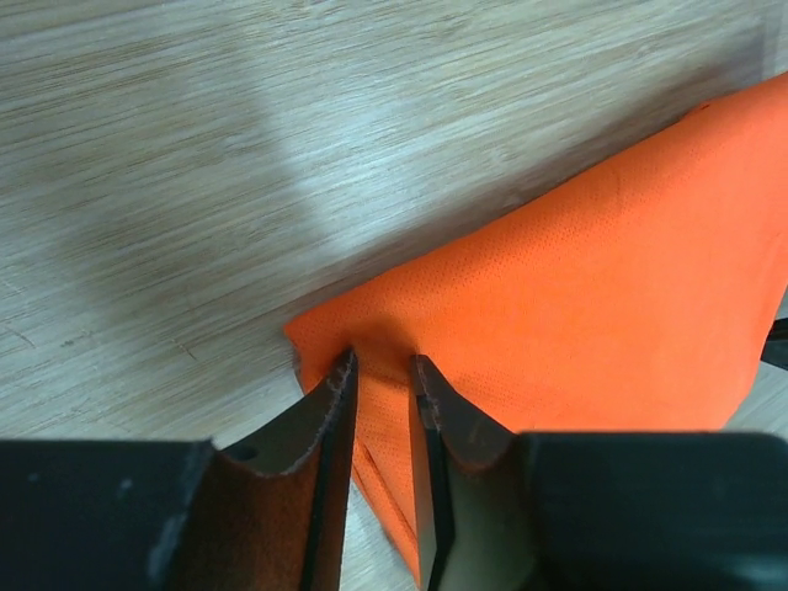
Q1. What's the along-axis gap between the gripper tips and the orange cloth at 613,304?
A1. about 3.7 cm

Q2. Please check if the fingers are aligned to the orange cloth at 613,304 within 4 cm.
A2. no

